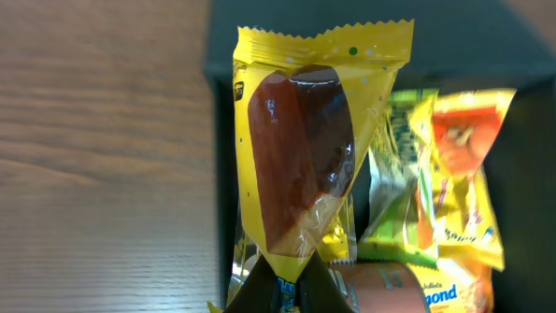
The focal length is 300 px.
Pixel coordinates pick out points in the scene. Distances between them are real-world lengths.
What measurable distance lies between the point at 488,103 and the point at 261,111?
18.1cm

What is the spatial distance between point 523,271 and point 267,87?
0.711ft

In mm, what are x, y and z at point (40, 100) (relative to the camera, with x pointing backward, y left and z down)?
(-221, 170, -40)

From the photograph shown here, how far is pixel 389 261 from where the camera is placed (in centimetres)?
19.1

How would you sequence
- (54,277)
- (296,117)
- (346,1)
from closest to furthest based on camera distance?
(296,117) → (346,1) → (54,277)

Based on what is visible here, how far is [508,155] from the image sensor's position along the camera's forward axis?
19.7cm

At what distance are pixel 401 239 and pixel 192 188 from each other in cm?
14.6

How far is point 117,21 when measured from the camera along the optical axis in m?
0.233

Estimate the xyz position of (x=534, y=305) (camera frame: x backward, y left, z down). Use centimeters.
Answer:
(-18.4, -16.1, 9.3)

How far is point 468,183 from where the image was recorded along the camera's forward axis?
0.190 meters

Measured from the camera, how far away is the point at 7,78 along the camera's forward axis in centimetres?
22.1

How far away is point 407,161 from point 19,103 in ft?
0.885

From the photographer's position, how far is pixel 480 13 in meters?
0.185

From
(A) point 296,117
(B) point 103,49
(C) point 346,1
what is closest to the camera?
(A) point 296,117

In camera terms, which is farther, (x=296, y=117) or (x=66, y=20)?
(x=66, y=20)

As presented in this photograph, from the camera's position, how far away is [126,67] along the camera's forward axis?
0.229m

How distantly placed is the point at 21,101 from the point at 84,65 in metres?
0.049

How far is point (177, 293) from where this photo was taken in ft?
0.698

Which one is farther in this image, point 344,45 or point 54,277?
point 54,277

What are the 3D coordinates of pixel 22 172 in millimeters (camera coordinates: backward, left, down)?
(-215, 177, 11)

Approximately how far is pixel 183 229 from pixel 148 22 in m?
0.159

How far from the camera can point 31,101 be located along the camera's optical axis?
0.724ft

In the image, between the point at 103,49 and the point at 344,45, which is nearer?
the point at 344,45
